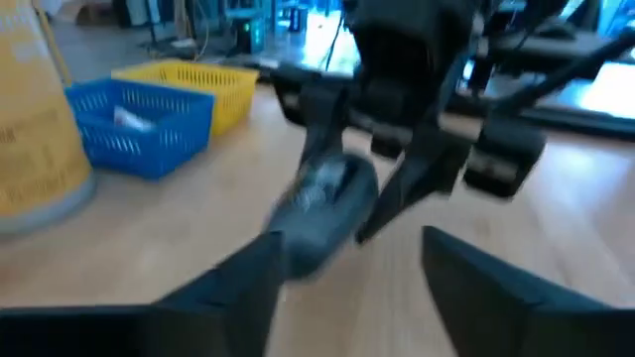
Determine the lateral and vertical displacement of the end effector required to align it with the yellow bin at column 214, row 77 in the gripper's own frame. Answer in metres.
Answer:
Left: 0.166 m and up: 0.039 m.
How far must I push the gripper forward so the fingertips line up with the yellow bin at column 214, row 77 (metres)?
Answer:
0.396 m.
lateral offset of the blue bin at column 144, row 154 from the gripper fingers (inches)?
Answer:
Left: 6.7 in.
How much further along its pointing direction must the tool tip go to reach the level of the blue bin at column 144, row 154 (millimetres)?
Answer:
182 mm.
